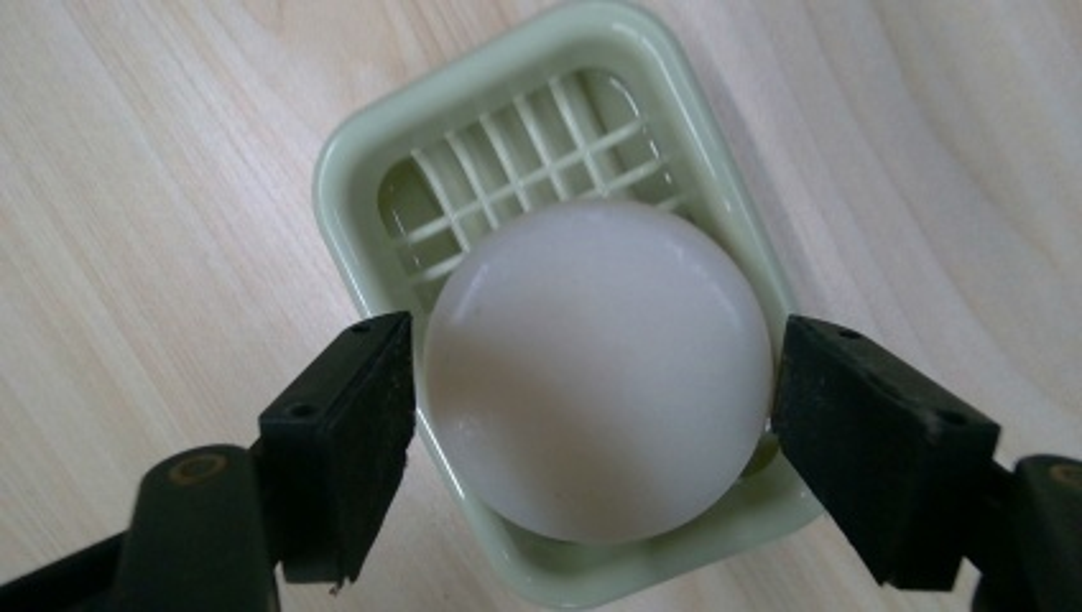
**What vertical direction in the picture is the round white soap bar at (598, 365) from the pale green slotted plastic tray at (562, 118), up or down?**
Down

**would the round white soap bar at (598, 365) travel farther from the camera or closer to it on its way to the pale green slotted plastic tray at (562, 118)?**
Farther

**Is the width of the round white soap bar at (598, 365) small enough for fingers that open to 0.09m? Yes or no?**
Yes

